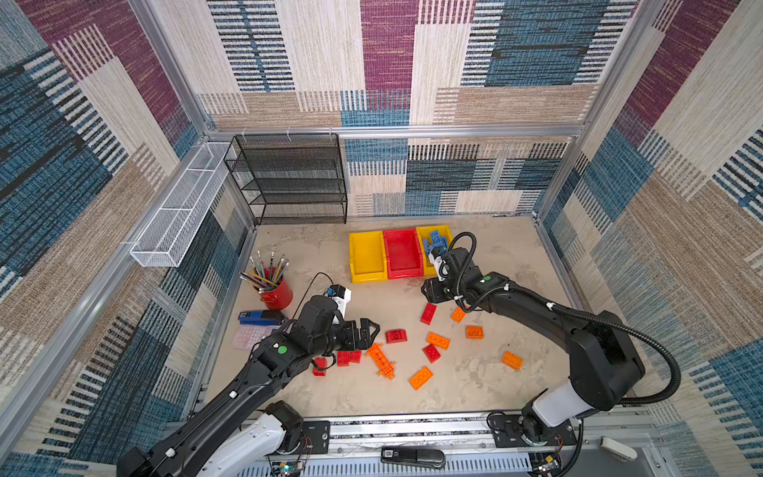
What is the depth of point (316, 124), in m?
0.95
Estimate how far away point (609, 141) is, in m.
0.88
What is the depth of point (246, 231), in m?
1.26
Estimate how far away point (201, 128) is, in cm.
92.4
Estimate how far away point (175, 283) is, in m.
0.81
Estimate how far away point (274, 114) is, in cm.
92.3
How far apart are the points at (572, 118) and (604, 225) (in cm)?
35.0
